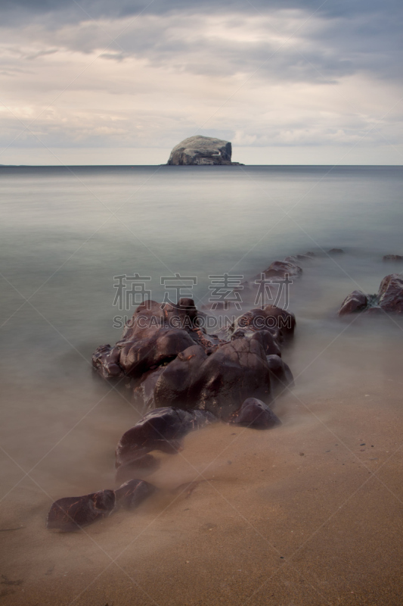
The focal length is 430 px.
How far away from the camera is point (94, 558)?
2.91 metres

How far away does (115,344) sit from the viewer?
711cm

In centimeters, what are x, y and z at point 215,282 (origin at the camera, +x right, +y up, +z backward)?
(37, 56, -1166)

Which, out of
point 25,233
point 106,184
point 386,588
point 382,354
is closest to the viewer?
point 386,588

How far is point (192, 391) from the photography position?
498 centimetres

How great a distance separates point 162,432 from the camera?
4355mm

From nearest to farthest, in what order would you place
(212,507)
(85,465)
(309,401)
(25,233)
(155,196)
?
1. (212,507)
2. (85,465)
3. (309,401)
4. (25,233)
5. (155,196)

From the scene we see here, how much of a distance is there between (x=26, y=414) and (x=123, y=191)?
147 feet

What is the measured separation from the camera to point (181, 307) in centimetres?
743

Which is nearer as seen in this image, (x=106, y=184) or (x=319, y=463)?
(x=319, y=463)

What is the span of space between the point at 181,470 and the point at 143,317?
339cm

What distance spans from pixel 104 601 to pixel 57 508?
104 centimetres

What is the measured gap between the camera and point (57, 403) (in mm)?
5570

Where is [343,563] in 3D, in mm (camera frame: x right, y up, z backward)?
(884, -1620, -2674)

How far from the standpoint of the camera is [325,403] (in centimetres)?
503

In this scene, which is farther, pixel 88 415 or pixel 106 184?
pixel 106 184

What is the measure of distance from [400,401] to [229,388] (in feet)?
6.38

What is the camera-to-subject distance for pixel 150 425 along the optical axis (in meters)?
4.33

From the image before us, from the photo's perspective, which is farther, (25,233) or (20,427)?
(25,233)

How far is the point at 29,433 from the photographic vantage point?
4.88 metres

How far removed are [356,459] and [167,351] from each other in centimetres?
284

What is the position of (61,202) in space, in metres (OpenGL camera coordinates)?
(-10.36, 7.42, -31.84)

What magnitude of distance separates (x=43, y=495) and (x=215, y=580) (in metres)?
1.95
